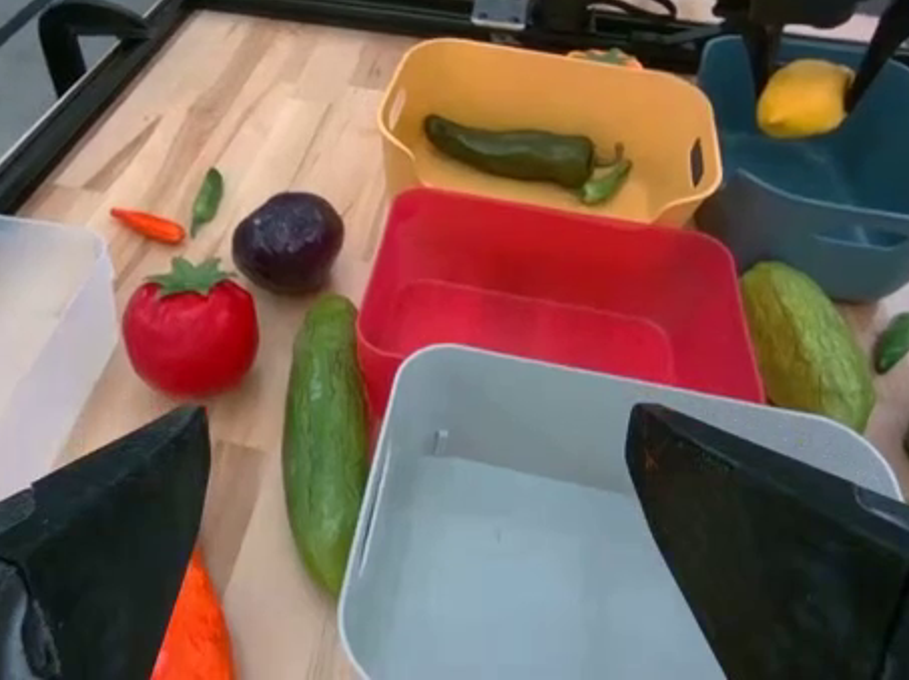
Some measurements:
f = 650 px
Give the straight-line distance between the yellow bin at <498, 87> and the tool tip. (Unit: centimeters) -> The yellow bin at <498, 87> is 44 centimeters away.
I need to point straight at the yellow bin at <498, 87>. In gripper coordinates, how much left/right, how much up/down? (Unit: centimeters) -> You'd move 9 centimeters right and 6 centimeters up.
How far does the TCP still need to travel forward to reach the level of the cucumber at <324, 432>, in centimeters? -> Around 16 centimeters to go.
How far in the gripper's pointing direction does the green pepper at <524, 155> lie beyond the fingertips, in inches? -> Still 15 inches.
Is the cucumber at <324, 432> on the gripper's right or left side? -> Hmm, left.
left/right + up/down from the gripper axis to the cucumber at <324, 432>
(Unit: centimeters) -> It's 3 centimeters left and 9 centimeters down in the gripper's frame.
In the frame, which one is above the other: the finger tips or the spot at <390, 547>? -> In the frame, the finger tips are above the spot at <390, 547>.
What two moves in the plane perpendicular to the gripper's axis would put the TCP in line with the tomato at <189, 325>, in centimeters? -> The alignment correction needed for the tomato at <189, 325> in the tool frame is 9 centimeters left and 5 centimeters down.
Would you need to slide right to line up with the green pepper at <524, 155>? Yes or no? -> Yes.
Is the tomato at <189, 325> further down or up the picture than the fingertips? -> The tomato at <189, 325> is further up in the picture.
